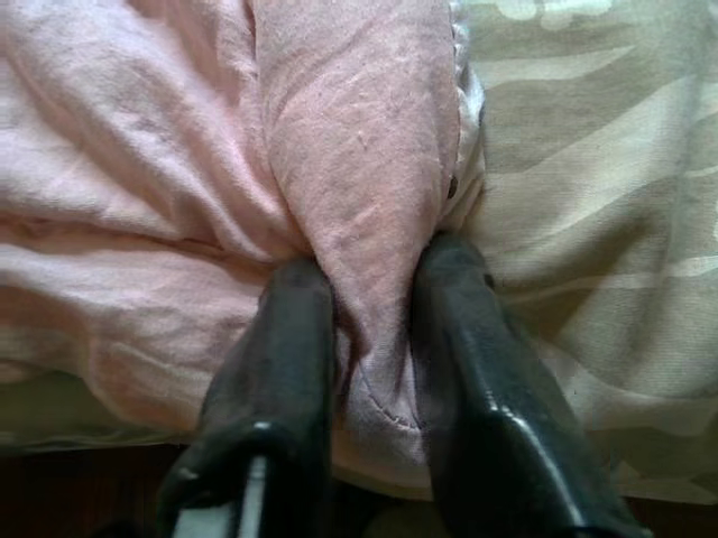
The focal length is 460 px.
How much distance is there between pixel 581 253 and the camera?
0.092 metres

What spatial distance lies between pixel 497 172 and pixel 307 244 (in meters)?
0.044

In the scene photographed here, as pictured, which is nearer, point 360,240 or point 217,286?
point 360,240

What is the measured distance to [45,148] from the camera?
0.348 ft

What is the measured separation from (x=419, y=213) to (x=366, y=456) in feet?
0.154

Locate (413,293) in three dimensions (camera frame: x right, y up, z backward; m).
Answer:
(0.011, -0.005, -0.085)

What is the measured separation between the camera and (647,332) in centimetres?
9.8

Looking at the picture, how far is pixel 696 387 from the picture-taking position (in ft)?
0.316

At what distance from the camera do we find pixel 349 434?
85 millimetres

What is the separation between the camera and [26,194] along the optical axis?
0.104 meters

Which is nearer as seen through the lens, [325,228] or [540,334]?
[325,228]

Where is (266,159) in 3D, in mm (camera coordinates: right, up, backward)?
(-19, 22, -94)

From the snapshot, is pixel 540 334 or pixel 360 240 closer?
pixel 360 240

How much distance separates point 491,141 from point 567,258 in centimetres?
2.9

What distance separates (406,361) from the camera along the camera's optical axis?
8.4 cm

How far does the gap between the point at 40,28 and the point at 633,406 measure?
154mm

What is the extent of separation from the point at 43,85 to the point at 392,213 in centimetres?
8.5

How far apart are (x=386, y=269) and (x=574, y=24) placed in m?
0.073

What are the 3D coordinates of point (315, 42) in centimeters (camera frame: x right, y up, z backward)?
(-0.8, 4.4, -8.7)

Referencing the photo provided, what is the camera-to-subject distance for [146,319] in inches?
3.97

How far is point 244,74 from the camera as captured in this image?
99 millimetres
